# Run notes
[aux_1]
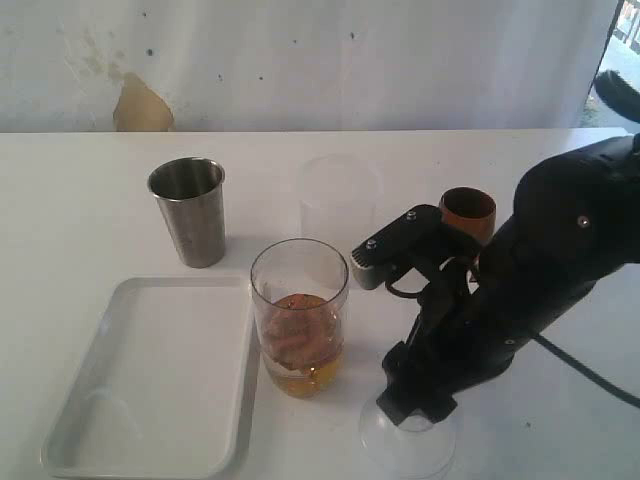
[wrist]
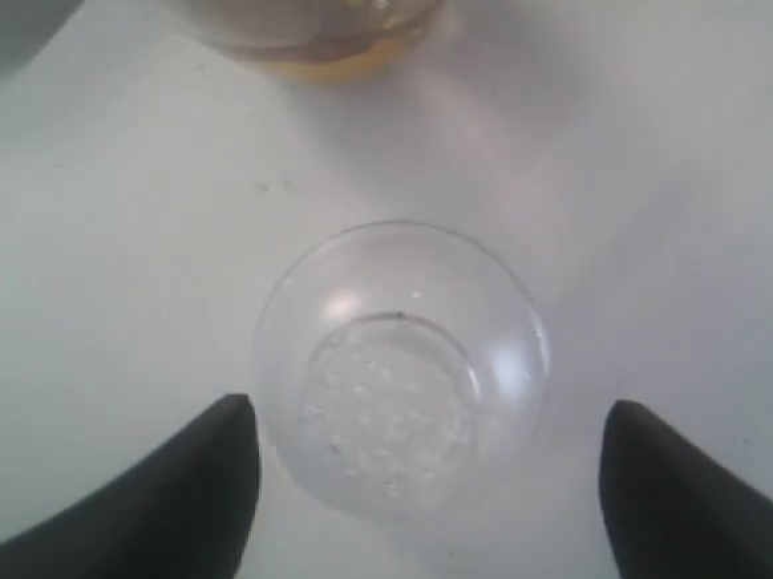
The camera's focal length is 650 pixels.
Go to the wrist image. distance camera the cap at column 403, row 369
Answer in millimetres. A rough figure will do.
212 mm
